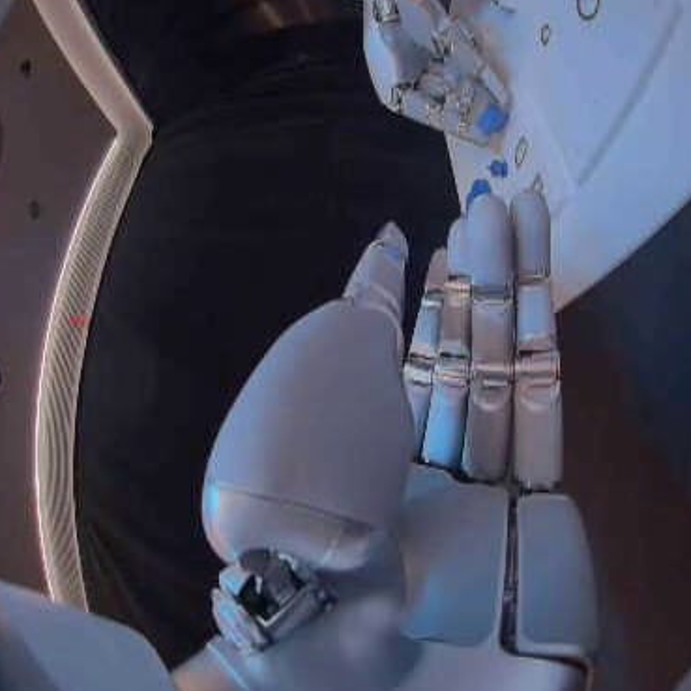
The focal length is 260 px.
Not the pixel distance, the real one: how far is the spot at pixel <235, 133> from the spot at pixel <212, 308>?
approx. 70.1 centimetres
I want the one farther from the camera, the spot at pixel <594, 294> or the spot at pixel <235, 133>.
the spot at pixel <235, 133>
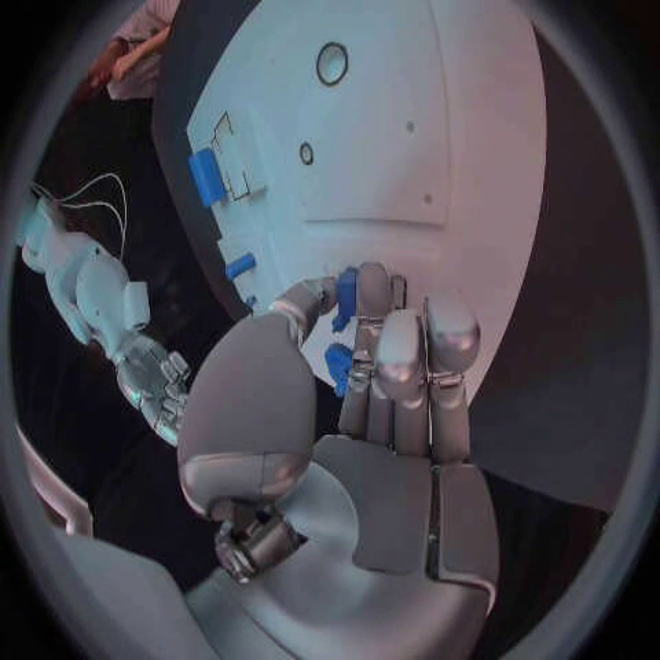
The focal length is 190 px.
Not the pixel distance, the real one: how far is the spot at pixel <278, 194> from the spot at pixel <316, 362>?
approx. 20.5 centimetres
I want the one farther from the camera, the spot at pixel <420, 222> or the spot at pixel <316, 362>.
the spot at pixel <316, 362>
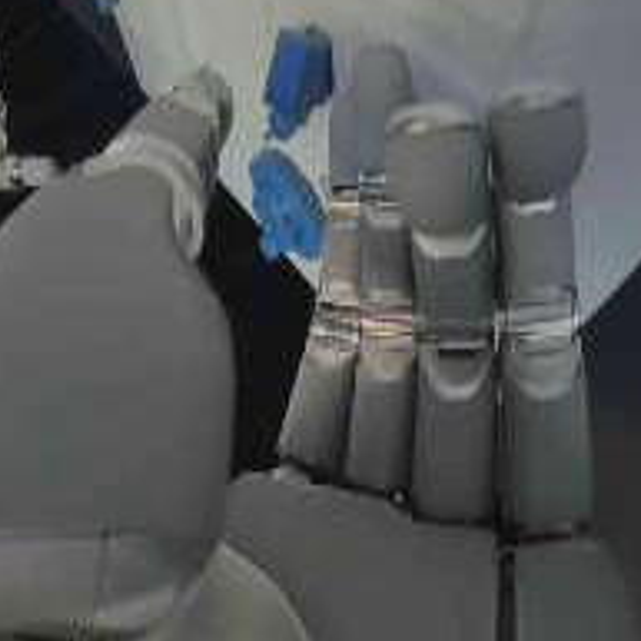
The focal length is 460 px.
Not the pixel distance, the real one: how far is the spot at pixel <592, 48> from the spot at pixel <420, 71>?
approx. 5.0 centimetres
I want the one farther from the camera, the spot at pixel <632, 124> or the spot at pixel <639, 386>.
the spot at pixel <639, 386>
